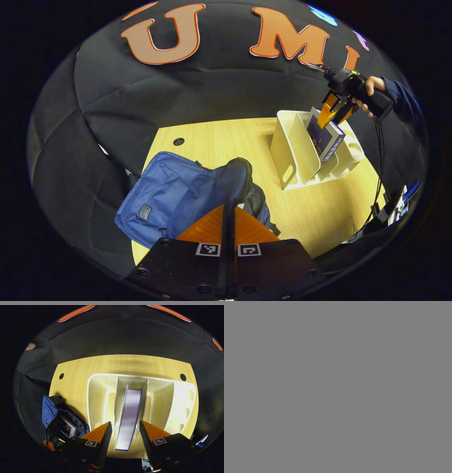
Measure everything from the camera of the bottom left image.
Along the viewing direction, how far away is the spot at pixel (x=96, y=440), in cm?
Around 7.6 centimetres.
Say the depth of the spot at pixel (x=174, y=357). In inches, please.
Around 11.2 inches.
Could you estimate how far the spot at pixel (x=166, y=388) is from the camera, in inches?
Around 7.5 inches.
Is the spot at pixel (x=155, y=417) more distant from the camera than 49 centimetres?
No.
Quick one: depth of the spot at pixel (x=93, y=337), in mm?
Around 214 millimetres.
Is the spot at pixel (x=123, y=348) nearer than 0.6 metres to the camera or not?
Yes.
